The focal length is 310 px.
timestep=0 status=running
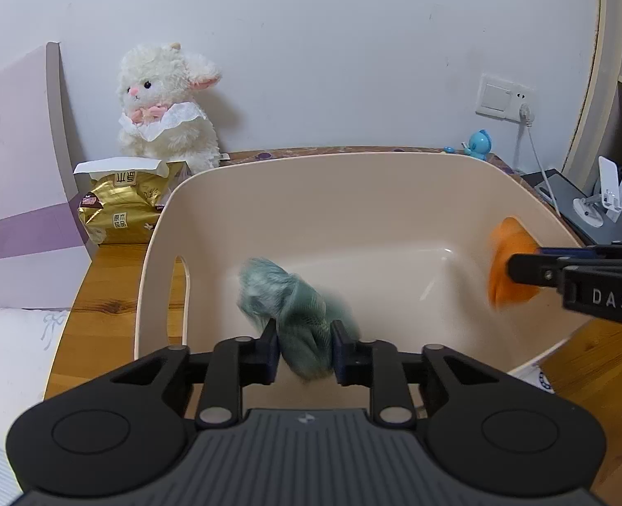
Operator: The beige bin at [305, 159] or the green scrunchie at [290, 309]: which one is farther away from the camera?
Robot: the beige bin
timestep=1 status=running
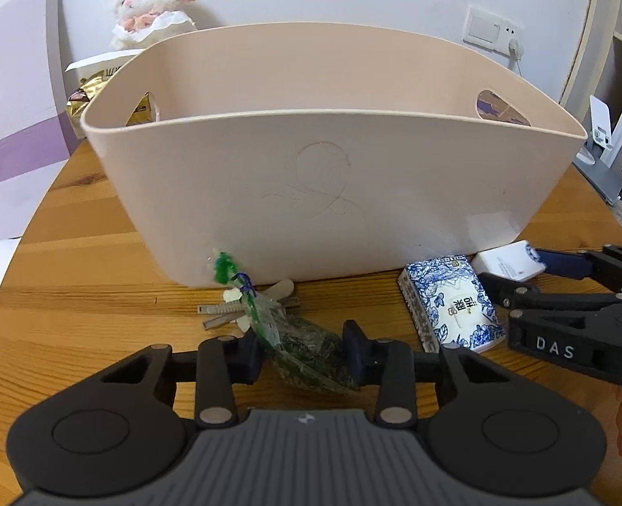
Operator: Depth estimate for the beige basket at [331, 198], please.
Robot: 11.9 centimeters
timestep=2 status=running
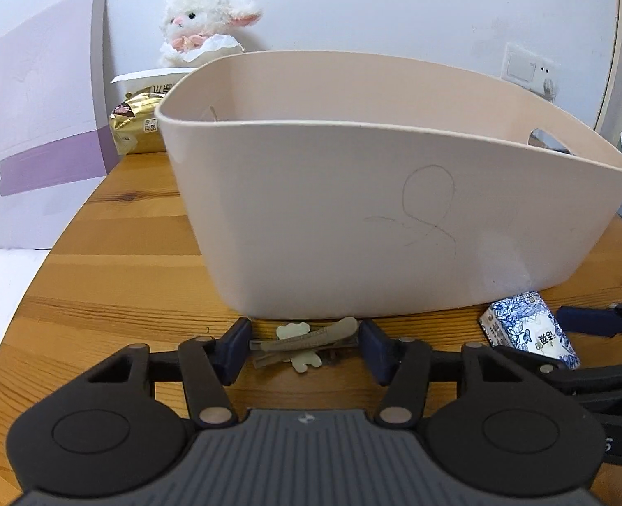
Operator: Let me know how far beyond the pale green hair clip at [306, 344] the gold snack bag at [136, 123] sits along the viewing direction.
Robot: 15.8 centimeters
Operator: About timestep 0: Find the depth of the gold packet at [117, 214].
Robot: 30.6 centimeters
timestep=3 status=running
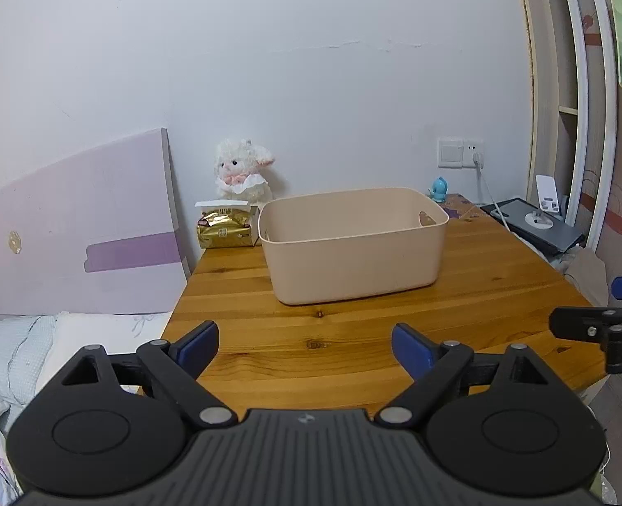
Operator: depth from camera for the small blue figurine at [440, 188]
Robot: 79.2 centimeters
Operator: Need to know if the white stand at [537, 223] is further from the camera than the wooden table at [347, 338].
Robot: yep
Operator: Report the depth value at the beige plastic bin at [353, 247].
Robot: 40.3 centimeters
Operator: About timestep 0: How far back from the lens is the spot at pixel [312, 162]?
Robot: 24.2 centimeters
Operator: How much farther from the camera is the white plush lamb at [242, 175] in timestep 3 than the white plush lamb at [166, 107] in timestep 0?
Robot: 37.5 centimeters
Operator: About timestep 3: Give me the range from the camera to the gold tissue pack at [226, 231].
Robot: 65.2 centimeters
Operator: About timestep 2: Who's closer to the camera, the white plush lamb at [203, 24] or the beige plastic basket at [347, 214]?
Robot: the beige plastic basket
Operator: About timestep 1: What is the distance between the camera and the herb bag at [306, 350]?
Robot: 12.5 centimeters
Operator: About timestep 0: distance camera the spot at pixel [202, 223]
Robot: 24.0 centimeters
